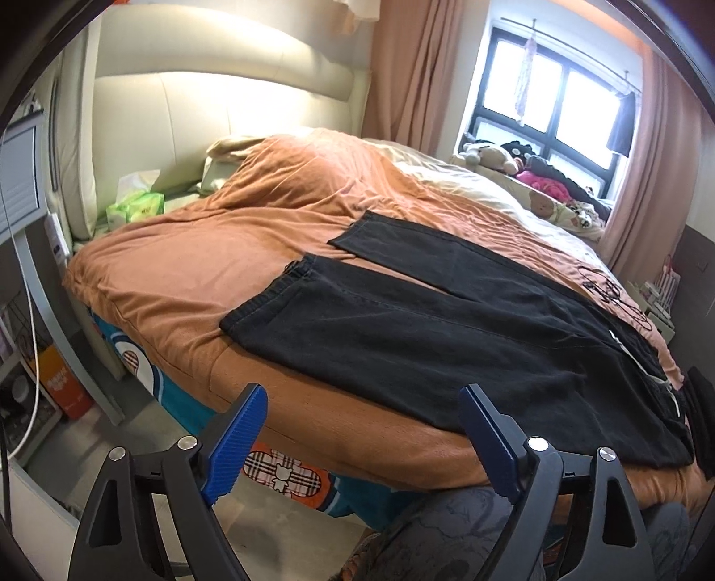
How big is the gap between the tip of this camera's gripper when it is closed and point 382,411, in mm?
111

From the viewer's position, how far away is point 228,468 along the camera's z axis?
72 mm

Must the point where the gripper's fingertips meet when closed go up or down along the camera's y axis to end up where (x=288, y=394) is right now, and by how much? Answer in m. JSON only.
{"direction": "down", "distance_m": 0.039}

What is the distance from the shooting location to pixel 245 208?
52.4cm

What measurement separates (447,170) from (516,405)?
1.319m

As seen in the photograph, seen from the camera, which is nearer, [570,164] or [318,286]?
[318,286]

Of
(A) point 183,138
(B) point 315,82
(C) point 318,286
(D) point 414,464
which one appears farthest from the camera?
(B) point 315,82

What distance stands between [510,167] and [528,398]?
1.662 metres

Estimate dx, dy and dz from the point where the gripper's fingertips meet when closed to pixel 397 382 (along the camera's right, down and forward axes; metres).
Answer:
(0.036, 0.033, 0.119)

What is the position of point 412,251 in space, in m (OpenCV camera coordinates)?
(0.107, -0.118, 0.541)

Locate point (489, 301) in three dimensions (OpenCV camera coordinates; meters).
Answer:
(0.222, -0.014, 0.434)

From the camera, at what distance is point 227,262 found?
0.382 meters

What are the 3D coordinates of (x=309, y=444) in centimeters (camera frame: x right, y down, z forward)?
(-4.2, 11.7, 21.5)

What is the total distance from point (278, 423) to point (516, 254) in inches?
28.29

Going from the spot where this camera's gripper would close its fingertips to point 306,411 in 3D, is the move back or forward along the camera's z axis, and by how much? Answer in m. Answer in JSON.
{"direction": "forward", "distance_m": 0.087}

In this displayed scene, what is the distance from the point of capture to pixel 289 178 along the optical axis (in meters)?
0.570

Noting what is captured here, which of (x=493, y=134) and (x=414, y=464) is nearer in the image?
(x=414, y=464)

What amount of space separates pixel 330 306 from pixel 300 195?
1.258 feet

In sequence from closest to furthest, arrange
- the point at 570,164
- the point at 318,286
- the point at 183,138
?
the point at 318,286, the point at 183,138, the point at 570,164

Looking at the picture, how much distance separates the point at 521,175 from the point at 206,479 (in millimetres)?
2061

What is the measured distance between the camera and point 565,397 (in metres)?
0.272

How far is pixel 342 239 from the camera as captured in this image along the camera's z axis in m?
0.510

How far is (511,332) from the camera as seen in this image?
361 mm

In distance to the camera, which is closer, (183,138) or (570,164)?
(183,138)

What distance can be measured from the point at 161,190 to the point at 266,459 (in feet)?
2.496

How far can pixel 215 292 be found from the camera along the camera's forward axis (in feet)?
1.015

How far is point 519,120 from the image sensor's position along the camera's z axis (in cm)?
147.6
